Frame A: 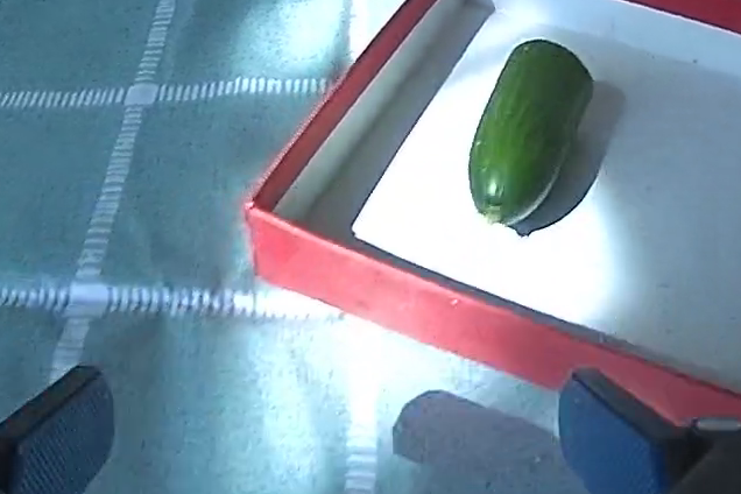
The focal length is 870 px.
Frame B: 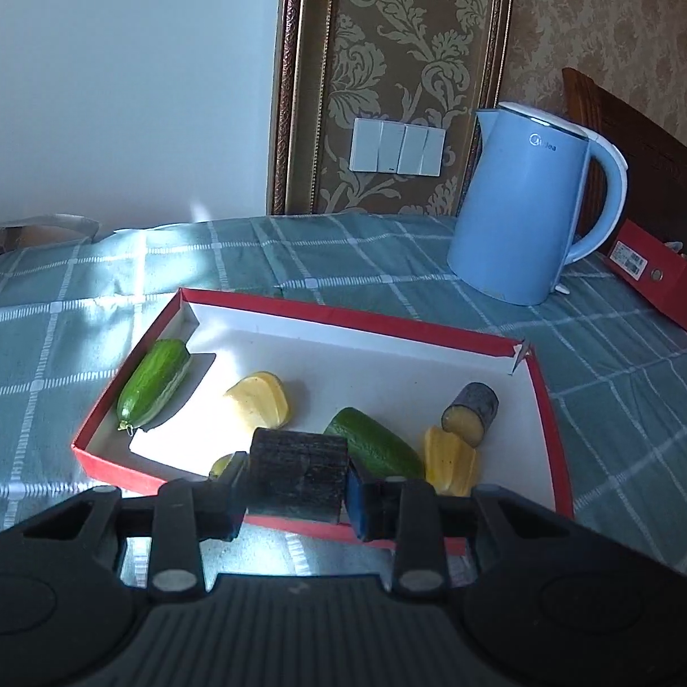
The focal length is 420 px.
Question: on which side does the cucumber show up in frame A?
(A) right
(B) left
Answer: (A)

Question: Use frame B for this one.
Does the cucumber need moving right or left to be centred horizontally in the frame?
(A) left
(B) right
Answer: (B)

